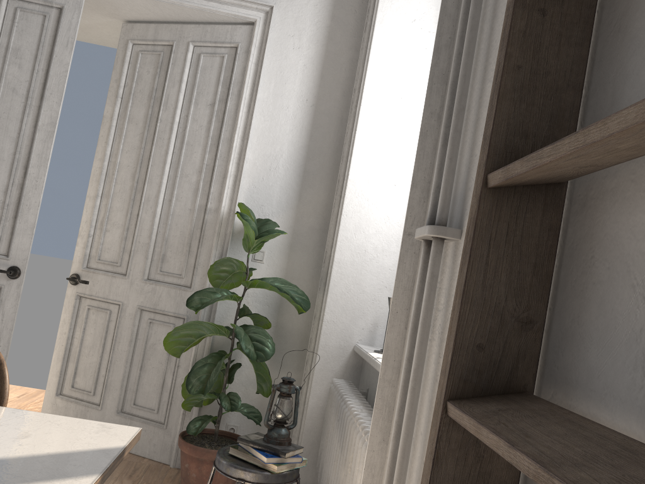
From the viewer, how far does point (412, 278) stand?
1.28 metres

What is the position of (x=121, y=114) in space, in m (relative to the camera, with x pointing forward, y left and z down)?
(3.84, 1.38, -0.91)

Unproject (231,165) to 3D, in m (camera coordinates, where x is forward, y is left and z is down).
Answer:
(3.50, 0.57, -0.51)

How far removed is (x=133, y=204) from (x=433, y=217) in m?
3.03

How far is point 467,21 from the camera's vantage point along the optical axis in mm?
1124

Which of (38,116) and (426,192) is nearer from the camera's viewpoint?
(426,192)

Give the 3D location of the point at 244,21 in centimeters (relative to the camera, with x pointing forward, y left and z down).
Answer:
(362, 51, -146)

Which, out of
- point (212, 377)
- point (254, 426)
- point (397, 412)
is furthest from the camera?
point (254, 426)

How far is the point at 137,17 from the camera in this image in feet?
12.6

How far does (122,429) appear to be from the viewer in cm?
141

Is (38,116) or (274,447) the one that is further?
(38,116)

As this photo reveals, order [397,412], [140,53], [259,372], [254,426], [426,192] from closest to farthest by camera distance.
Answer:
[397,412] < [426,192] < [259,372] < [254,426] < [140,53]

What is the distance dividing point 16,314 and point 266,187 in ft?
5.56

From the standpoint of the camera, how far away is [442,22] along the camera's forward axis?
1.32 meters

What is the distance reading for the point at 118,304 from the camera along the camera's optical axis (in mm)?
3655

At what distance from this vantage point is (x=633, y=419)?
0.47 metres

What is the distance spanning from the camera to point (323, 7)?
11.9 ft

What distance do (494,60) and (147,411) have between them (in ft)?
10.4

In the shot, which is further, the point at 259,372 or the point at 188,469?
the point at 259,372

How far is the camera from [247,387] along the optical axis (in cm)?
344

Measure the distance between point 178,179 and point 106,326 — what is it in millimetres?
1072

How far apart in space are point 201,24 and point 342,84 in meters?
1.03

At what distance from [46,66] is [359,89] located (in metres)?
1.96
